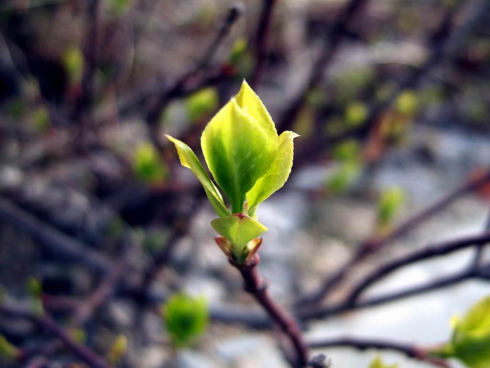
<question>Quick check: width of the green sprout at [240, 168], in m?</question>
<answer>0.022 m</answer>
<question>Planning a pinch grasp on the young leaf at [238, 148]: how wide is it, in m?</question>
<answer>0.015 m</answer>
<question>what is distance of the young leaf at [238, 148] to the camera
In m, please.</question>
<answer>0.111 m</answer>
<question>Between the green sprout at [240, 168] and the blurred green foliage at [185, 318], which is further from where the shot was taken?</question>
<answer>the blurred green foliage</answer>
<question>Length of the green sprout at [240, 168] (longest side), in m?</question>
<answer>0.036 m</answer>
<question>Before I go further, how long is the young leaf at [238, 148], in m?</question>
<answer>0.024 m</answer>
